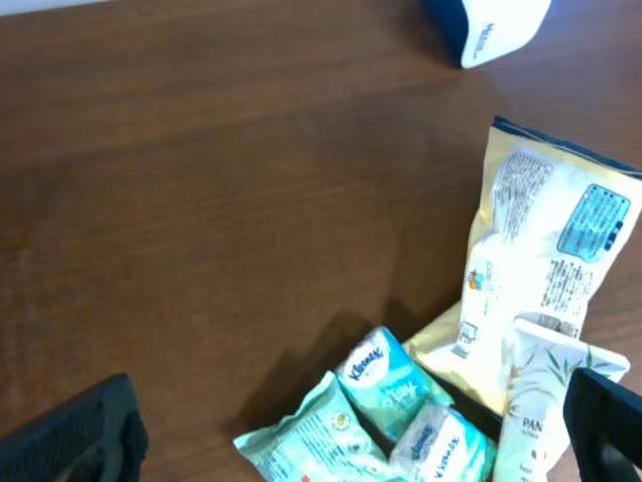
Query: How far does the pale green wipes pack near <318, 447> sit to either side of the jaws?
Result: Best guess: 2.4 cm to the left.
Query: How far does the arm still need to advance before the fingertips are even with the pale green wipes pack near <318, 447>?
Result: Roughly 12.8 cm.
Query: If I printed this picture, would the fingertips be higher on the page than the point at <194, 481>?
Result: Yes.
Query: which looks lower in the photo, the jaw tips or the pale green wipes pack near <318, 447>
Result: The pale green wipes pack near <318, 447> is lower in the photo.
